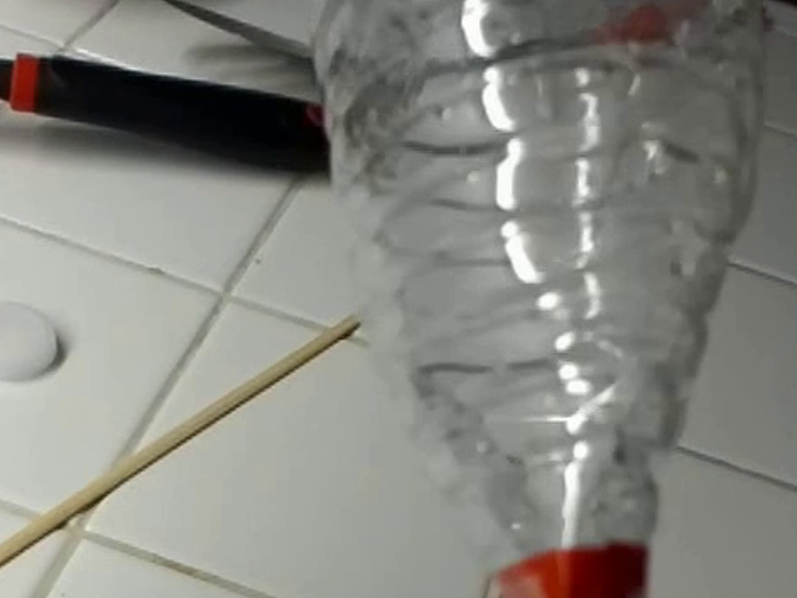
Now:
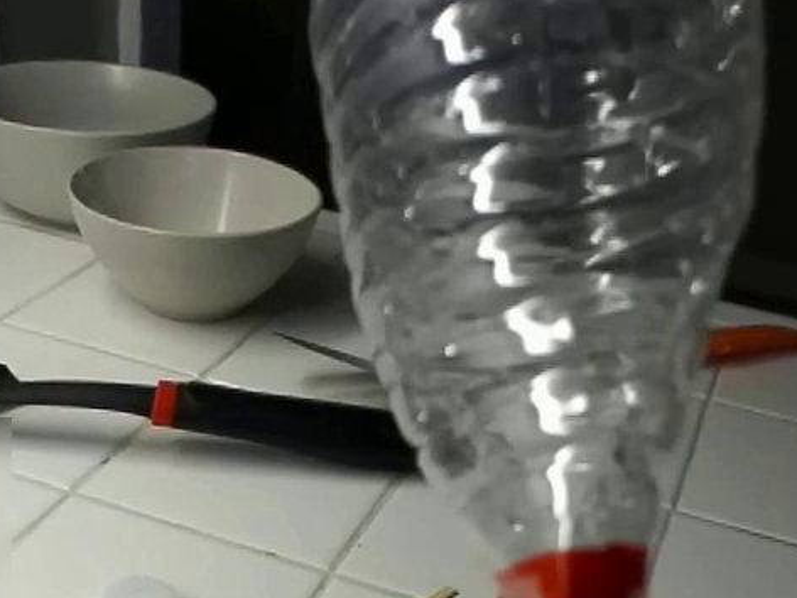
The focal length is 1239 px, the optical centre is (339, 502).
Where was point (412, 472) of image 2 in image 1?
[315, 171]
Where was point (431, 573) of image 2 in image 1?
[337, 297]
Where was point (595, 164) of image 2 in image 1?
moved
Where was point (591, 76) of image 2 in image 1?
moved
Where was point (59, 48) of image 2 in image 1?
out of view
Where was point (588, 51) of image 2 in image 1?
moved
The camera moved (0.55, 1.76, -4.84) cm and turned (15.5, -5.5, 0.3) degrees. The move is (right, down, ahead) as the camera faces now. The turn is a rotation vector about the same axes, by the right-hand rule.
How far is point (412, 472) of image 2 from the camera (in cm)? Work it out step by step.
Same point in image 1: (315, 171)
Lens distortion: small
With the camera's turn undone = (315, 171) rotated by (-15.5, 5.5, -0.3) degrees = (433, 513)
Parallax in y = 513 - 472 = 41 px
Pixels from centre = 513 - 502 = 11 px
Depth = (focal length * move down - pixels from centre * move ahead) / parallax = (1239 * 1.76 - 11 * (-4.84)) / 41 = (2180.64 - (-53.24)) / 41 = 2233.88 / 41 = 54.5 cm
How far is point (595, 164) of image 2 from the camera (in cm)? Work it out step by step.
Same point in image 1: it moved, so can't triangulate
Depth ~ 13.9 cm
